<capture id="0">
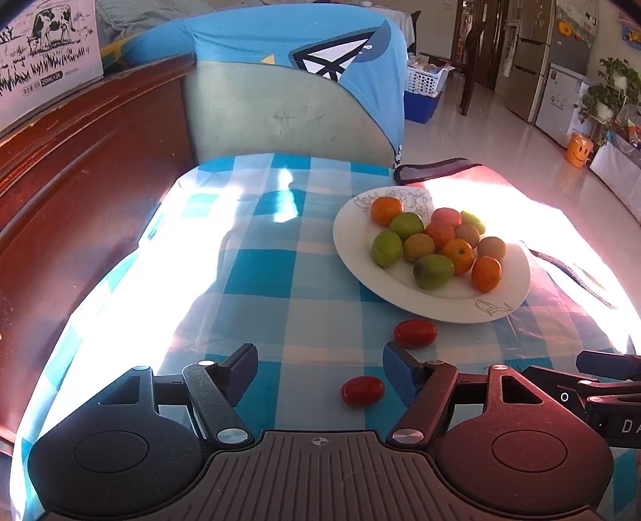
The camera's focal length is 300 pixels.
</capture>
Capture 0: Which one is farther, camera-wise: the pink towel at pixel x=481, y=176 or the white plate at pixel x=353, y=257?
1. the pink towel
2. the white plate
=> 1.
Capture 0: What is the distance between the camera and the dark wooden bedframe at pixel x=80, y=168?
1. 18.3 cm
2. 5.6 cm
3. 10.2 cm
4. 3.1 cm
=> 1.
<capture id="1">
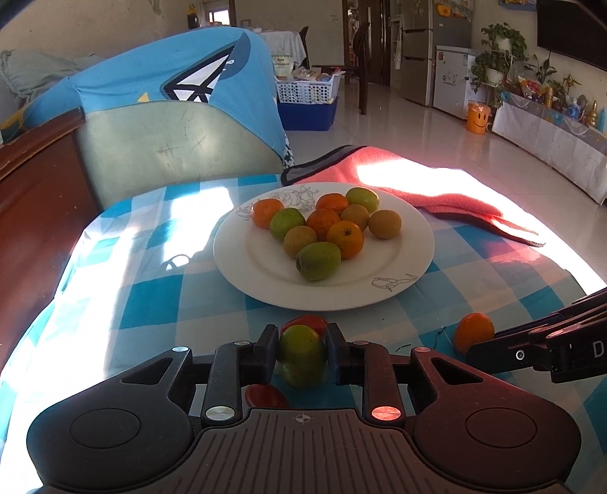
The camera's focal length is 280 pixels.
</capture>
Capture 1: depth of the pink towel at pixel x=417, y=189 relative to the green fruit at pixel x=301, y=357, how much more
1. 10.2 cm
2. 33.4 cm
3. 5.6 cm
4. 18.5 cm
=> 4.
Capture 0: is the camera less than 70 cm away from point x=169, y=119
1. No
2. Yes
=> 2.
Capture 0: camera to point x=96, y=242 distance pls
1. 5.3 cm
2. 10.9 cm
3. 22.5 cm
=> 3.
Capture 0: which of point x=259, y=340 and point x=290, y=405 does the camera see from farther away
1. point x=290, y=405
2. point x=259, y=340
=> 2.
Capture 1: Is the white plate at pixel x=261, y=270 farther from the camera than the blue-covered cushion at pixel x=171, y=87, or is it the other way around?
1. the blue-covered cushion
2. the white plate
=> 1.
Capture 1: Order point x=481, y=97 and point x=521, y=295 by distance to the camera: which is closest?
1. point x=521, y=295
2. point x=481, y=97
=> 1.
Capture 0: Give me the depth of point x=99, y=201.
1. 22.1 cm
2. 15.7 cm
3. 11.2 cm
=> 1.
